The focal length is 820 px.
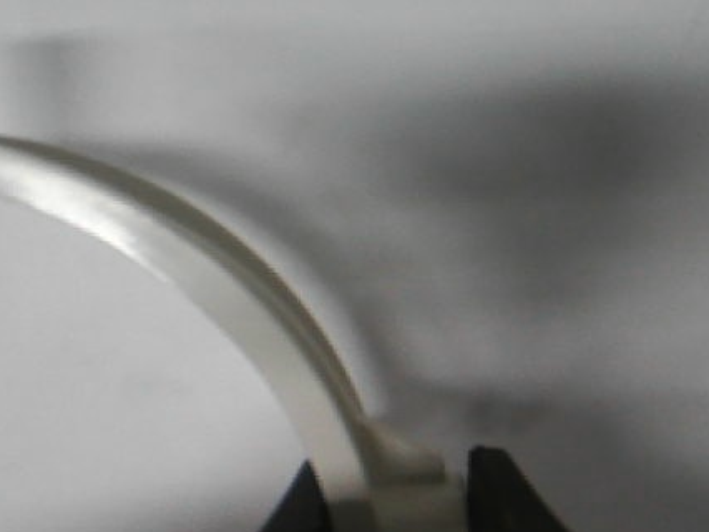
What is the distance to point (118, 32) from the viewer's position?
132mm

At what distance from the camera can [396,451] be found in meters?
0.10

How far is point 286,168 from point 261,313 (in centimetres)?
4.3

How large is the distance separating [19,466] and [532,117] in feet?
0.33

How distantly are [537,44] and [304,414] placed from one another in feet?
0.23

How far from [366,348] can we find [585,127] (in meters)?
0.05

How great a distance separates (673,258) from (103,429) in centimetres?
9.7

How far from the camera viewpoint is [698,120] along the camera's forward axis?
128 millimetres

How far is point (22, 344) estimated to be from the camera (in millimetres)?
136

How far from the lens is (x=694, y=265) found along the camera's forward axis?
129 mm

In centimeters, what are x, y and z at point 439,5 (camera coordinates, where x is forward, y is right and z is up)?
(12.9, 1.3, 4.0)

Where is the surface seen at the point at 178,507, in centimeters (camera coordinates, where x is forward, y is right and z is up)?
(13.6, -2.9, -4.0)

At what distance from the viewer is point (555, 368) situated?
132 mm

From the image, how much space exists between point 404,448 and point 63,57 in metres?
0.08

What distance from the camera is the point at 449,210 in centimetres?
13.1

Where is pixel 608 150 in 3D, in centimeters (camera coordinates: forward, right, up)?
(12.9, 4.0, 1.8)

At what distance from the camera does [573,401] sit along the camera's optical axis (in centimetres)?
13.2

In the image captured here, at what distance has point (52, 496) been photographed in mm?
137
